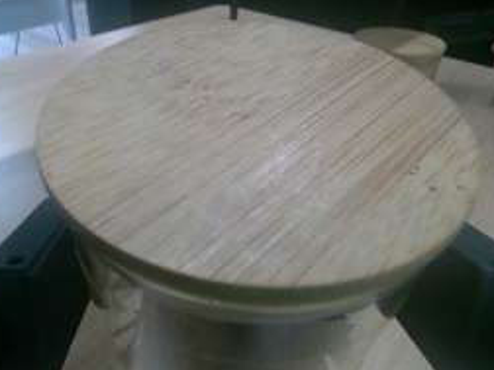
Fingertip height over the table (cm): 11.1
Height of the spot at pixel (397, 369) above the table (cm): 0.0
